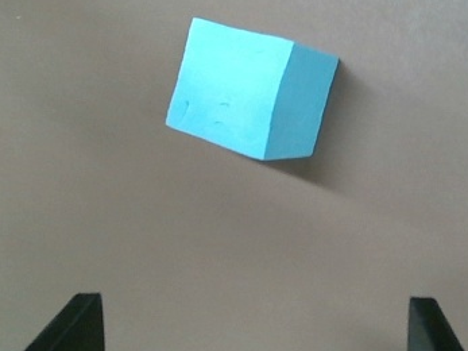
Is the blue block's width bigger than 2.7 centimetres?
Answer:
yes
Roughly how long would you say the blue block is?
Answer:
8.5 centimetres
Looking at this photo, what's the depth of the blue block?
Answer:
25.6 centimetres
